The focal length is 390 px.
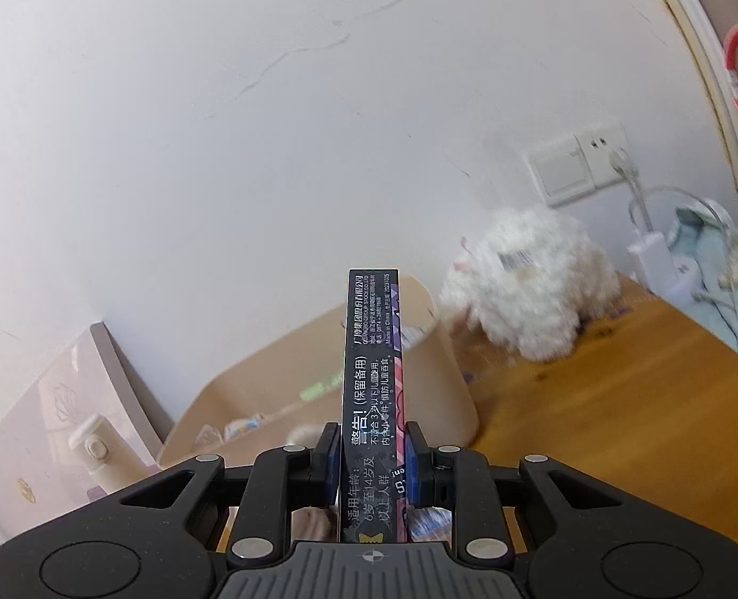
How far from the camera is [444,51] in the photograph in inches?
18.32

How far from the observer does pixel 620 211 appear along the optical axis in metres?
0.501

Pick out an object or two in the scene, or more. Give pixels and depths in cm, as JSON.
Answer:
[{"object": "fluffy white plush", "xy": [529, 298], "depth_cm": 34.0}]

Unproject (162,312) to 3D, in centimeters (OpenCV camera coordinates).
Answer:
(-36.1, 1.5, 63.6)

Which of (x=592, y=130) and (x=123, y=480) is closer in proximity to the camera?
(x=123, y=480)

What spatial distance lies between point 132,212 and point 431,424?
0.588m

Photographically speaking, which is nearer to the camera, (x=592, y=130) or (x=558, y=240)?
(x=558, y=240)

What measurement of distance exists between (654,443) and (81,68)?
943 millimetres

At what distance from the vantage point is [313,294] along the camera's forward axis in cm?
59.9

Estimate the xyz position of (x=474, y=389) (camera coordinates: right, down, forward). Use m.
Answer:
(0.107, 0.090, 0.386)

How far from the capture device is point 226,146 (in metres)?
0.537

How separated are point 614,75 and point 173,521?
66.5 centimetres

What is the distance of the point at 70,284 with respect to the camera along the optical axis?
640 millimetres

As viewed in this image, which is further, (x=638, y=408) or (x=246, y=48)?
(x=246, y=48)

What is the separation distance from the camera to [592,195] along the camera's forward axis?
0.501 meters

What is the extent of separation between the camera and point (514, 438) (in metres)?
0.295

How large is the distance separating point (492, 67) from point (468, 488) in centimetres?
55.2

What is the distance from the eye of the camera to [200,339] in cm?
64.5
